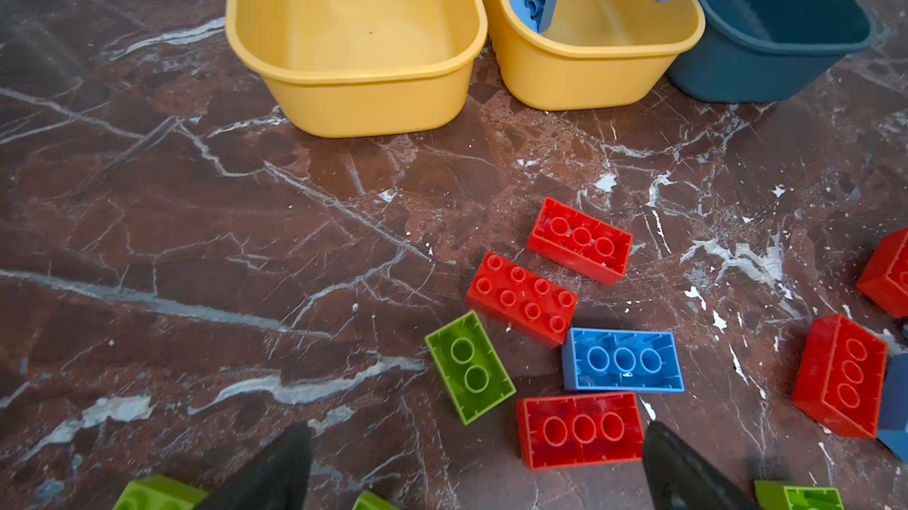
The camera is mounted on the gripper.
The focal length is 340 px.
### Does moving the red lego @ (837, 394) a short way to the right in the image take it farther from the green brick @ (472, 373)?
Yes

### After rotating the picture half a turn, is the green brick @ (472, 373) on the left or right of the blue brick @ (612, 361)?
Right

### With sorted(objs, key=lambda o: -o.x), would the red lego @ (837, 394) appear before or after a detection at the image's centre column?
Before

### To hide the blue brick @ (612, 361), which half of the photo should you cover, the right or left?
Right

